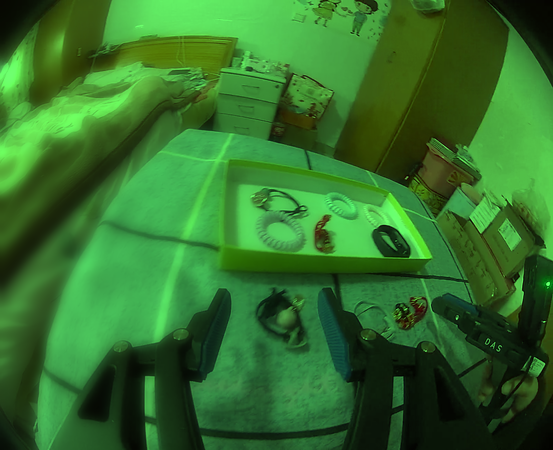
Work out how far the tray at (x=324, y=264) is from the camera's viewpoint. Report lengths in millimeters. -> 198 millimetres
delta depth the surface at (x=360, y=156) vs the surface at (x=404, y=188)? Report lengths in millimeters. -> 797 millimetres
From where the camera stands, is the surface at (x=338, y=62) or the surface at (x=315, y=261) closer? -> the surface at (x=315, y=261)
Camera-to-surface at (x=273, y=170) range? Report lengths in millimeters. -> 282 millimetres
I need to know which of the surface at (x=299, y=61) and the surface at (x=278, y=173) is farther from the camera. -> the surface at (x=299, y=61)
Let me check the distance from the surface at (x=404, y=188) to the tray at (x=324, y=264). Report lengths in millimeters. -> 414 millimetres
